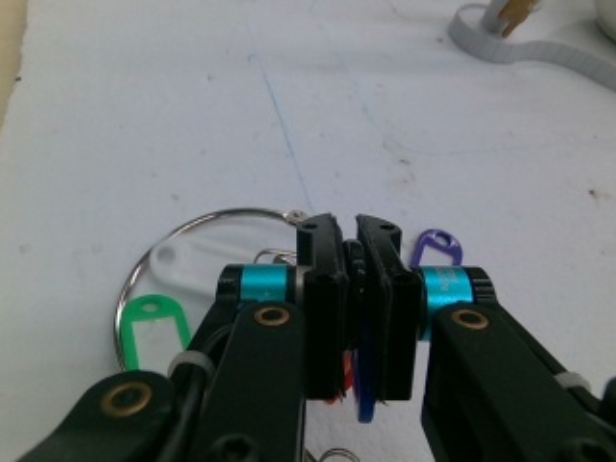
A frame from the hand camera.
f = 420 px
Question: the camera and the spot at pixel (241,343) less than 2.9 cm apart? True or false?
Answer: False

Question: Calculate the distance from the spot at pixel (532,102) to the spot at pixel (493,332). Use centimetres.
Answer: The straight-line distance between the spot at pixel (532,102) and the spot at pixel (493,332) is 27.5 cm.

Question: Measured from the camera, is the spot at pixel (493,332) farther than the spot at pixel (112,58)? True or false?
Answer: False

